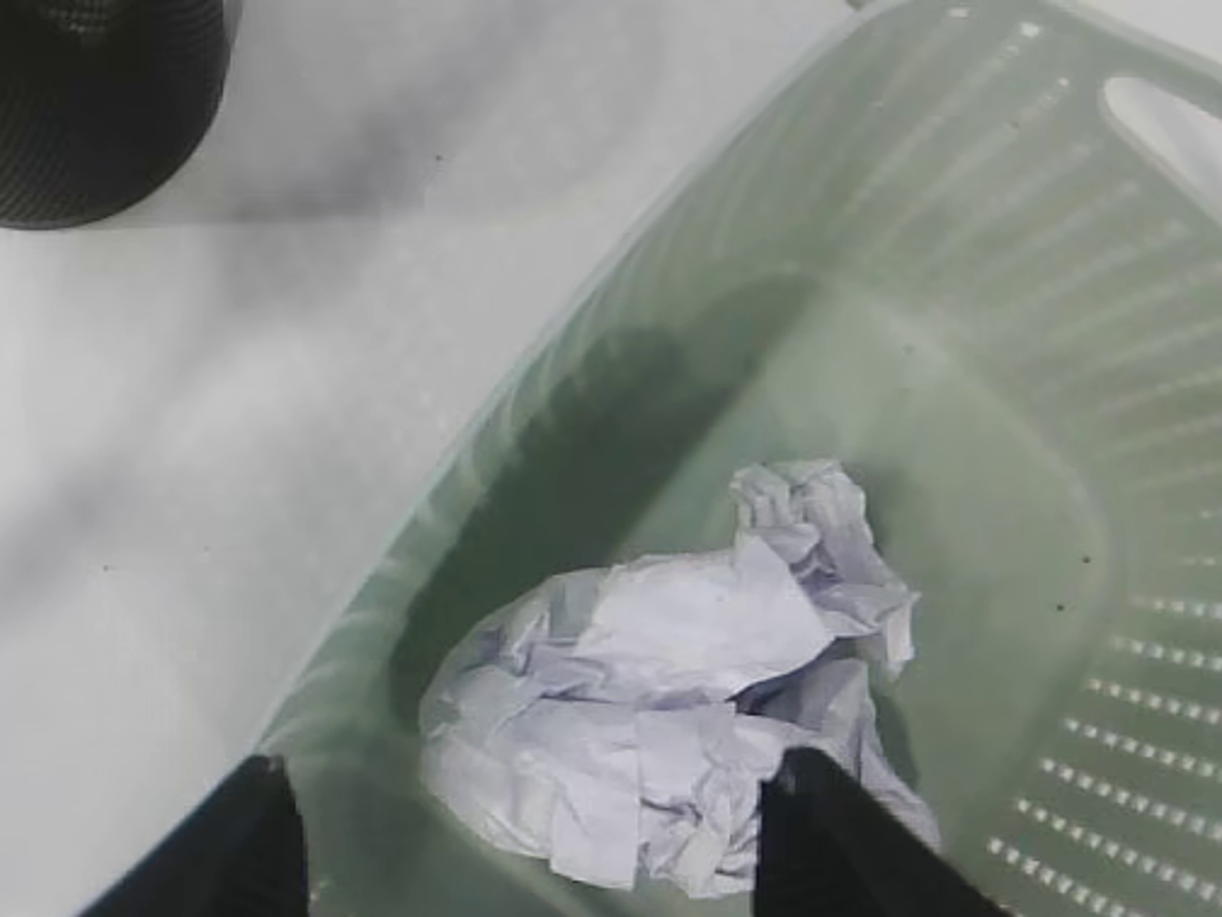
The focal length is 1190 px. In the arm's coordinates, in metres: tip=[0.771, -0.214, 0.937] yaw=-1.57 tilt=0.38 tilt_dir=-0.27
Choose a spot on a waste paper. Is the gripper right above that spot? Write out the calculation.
Waste paper: pixel (655, 704)
Where the gripper would land: (449, 615)
Error right in the picture ≈ 0.036 m
Error up in the picture ≈ -0.013 m
Picture right, in the arm's axes = (cos(yaw), sin(yaw)) = (cos(-1.57), sin(-1.57)) = (0.001, -1.000)
Picture up, in the arm's axes = (-sin(yaw), cos(yaw)) = (1.000, 0.001)
Move = error right * picture right + error up * picture up = 0.036 * (0.001, -1.000) + (-0.013) * (1.000, 0.001) = (-0.013, -0.036) m
Target = tip + move = (0.771, -0.214) + (-0.013, -0.036) = (0.758, -0.250) m
Length of the move = sqrt((-0.013)^2 + (-0.036)^2) = 0.038 m
Lined up (within 0.02 m)? 0.038 >= 0.02, so no
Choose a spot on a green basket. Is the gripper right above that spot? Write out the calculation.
Green basket: pixel (1116, 319)
Where the gripper would land: (449, 615)
Error right in the picture ≈ 0.130 m
Error up in the picture ≈ 0.060 m
Picture right, in the arm's axes = (cos(yaw), sin(yaw)) = (cos(-1.57), sin(-1.57)) = (0.001, -1.000)
Picture up, in the arm's axes = (-sin(yaw), cos(yaw)) = (1.000, 0.001)
Move = error right * picture right + error up * picture up = 0.130 * (0.001, -1.000) + 0.060 * (1.000, 0.001) = (0.060, -0.130) m
Target = tip + move = (0.771, -0.214) + (0.060, -0.130) = (0.831, -0.344) m
Length of the move = sqrt(0.060^2 + (-0.130)^2) = 0.143 m
Lined up (within 0.02 m)? 0.143 >= 0.02, so no
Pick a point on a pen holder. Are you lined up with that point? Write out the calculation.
Pen holder: pixel (27, 100)
Where the gripper would land: (449, 615)
Error right in the picture ≈ -0.069 m
Error up in the picture ≈ 0.092 m
Picture right, in the arm's axes = (cos(yaw), sin(yaw)) = (cos(-1.57), sin(-1.57)) = (0.001, -1.000)
Picture up, in the arm's axes = (-sin(yaw), cos(yaw)) = (1.000, 0.001)
Move = error right * picture right + error up * picture up = -0.069 * (0.001, -1.000) + 0.092 * (1.000, 0.001) = (0.092, 0.069) m
Target = tip + move = (0.771, -0.214) + (0.092, 0.069) = (0.863, -0.145) m
Length of the move = sqrt(0.092^2 + 0.069^2) = 0.115 m
Lined up (within 0.02 m)? 0.115 >= 0.02, so no
